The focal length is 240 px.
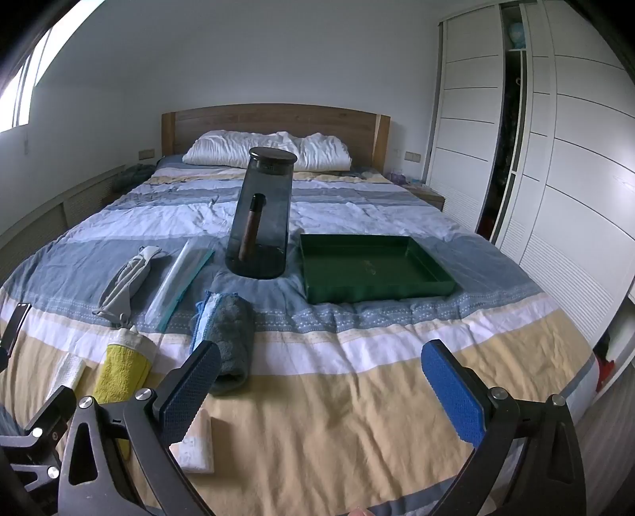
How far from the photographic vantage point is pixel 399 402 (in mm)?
288

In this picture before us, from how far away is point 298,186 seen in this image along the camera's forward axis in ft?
3.81

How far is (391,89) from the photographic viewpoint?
1.62 metres

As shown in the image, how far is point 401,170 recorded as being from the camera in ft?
6.66

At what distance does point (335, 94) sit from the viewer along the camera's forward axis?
1587 mm

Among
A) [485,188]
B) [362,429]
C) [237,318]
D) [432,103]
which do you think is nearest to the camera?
[362,429]

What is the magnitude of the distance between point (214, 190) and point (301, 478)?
1116 mm

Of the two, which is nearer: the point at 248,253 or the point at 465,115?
the point at 248,253

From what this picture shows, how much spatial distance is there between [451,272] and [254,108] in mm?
1732

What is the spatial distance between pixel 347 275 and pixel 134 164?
2.13 meters

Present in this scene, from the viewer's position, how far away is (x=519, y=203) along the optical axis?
45.42 inches

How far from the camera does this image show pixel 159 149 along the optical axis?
59.13 inches

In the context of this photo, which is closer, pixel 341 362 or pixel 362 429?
pixel 362 429

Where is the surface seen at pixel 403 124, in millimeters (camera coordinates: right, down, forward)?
(697, -1291, 1809)

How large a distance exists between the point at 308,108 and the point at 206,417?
193.4 cm

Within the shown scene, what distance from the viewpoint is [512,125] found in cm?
109.8

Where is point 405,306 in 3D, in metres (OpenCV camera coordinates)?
(0.161, 0.066, 0.468)

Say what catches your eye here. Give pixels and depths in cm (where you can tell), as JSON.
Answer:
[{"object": "tissue pack", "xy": [197, 444], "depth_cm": 18.4}, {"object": "white cloth", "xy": [71, 371]}, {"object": "tall dark glass jar", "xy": [261, 214]}, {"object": "blue-grey towel", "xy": [228, 337], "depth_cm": 29.1}, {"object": "grey cloth mask", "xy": [127, 278], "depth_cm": 36.1}, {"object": "folded yellow towel", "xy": [118, 369]}]
